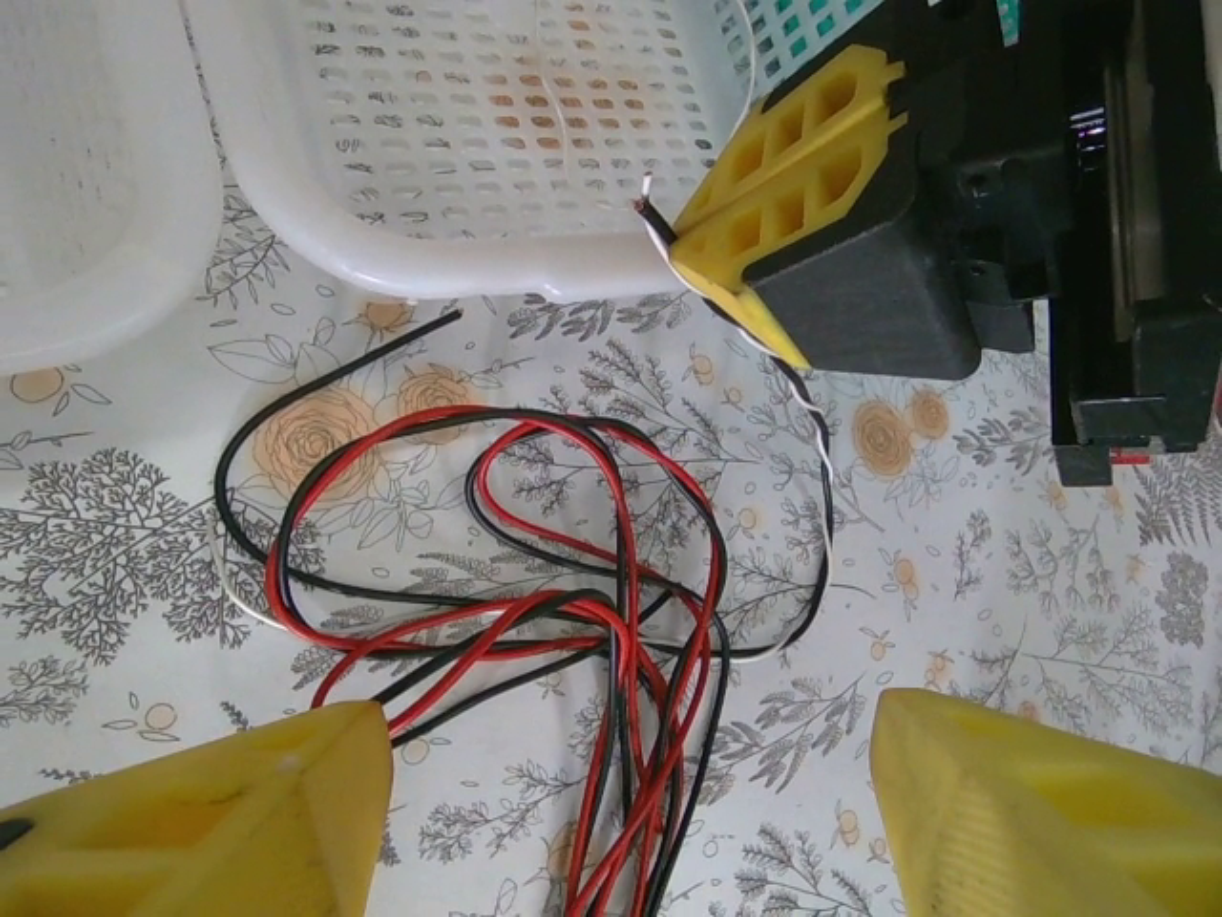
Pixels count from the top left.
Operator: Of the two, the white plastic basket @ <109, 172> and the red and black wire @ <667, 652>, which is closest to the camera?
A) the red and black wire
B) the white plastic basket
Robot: B
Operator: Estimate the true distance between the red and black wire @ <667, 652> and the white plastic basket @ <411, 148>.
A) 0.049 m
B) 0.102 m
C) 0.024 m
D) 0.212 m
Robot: D
